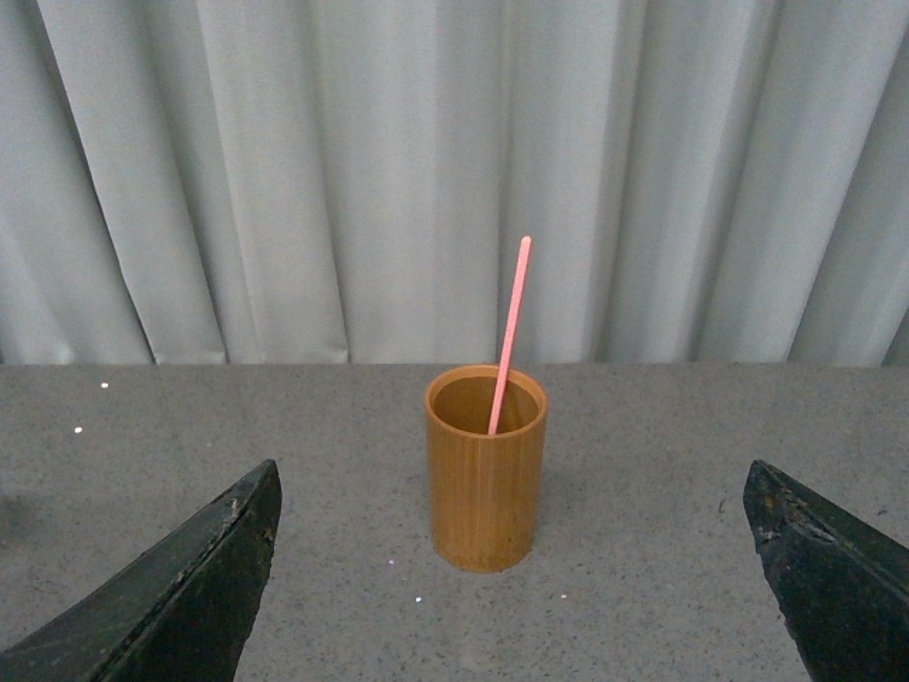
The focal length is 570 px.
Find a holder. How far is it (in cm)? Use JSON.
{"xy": [485, 492], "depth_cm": 36.8}
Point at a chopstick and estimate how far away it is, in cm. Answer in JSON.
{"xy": [509, 334], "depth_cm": 39.9}
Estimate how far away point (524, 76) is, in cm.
53.3
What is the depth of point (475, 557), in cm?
40.4
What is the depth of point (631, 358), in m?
0.70
